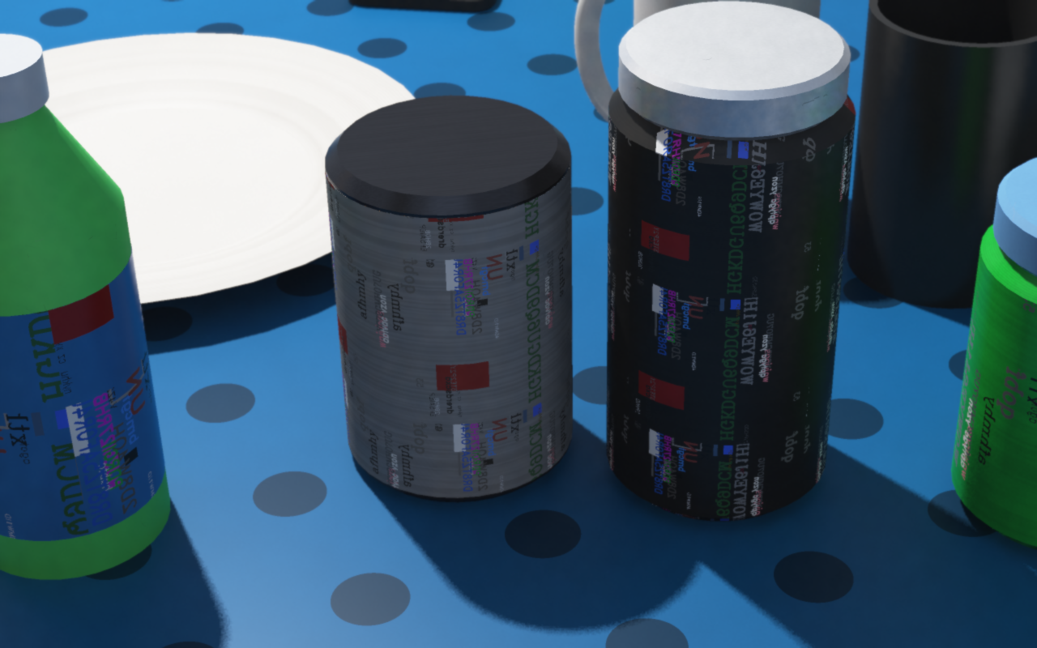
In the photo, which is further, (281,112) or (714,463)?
(281,112)

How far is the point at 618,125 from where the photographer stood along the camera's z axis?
0.52m

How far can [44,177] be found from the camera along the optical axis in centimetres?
50.4

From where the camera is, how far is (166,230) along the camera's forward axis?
73.0cm

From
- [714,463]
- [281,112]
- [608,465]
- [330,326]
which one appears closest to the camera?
[714,463]

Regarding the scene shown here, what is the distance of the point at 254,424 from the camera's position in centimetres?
62.5

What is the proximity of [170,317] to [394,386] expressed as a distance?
152mm

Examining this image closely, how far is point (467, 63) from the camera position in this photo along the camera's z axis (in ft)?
2.84

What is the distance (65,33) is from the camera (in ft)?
2.97

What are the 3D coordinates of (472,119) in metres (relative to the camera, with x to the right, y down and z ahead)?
(-0.014, -0.063, 0.569)

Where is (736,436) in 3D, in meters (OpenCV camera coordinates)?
(0.065, 0.034, 0.552)

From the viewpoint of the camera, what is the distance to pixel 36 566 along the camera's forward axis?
55.7 cm

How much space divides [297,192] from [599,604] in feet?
0.90

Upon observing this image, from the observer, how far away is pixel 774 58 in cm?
51.3

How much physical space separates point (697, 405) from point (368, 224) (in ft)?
0.36

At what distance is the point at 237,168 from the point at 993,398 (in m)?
0.35

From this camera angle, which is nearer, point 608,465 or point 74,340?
point 74,340

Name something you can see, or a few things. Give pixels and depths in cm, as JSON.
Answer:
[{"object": "jar", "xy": [725, 255], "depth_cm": 51.8}]
